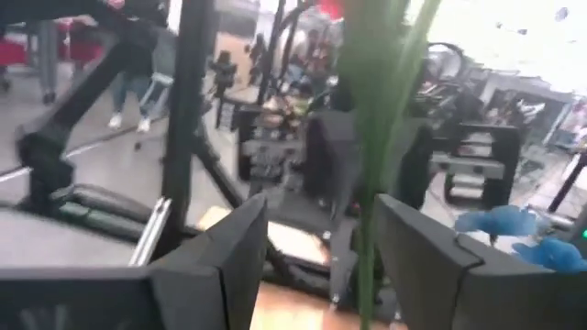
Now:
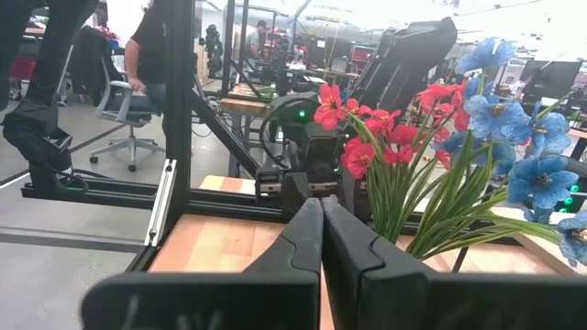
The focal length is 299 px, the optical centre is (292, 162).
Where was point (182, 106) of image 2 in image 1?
[183, 146]
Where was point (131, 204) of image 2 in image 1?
[122, 235]
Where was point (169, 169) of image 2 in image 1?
[160, 209]
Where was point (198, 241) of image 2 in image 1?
hidden
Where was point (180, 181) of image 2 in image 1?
[172, 222]
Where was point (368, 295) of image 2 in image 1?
on the gripper
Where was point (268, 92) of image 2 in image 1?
[303, 107]
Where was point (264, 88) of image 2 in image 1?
[301, 102]
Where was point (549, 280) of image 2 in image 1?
on the gripper
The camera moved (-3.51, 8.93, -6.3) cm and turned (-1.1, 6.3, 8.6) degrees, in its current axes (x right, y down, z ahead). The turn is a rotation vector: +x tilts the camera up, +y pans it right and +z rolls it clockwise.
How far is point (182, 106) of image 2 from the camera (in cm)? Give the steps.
Same point in image 1: (183, 146)
Lens distortion: small
Without the rotation = (183, 146) rotated by (1.1, -6.3, -8.6) degrees = (142, 159)
Parallax in y = 159 − 106 = 53 px
Pixels from centre = 159 − 162 = -3 px
Depth = (focal length × move down − pixels from centre × move ahead) / parallax = (299 × 8.93 − (-3) × (-6.3)) / 53 = (2670.07 − 18.9) / 53 = 2651.17 / 53 = 50.0 cm
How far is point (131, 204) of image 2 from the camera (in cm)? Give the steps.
Same point in image 1: (122, 235)
Lens distortion: small
Without the rotation = (122, 235) rotated by (1.1, -6.3, -8.6) degrees = (90, 263)
Parallax in y = 263 − 204 = 59 px
Pixels from centre = 263 − 162 = 101 px
Depth = (focal length × move down − pixels from centre × move ahead) / parallax = (299 × 8.93 − 101 × (-6.3)) / 59 = (2670.07 − (-636.3)) / 59 = 3306.37 / 59 = 56.0 cm
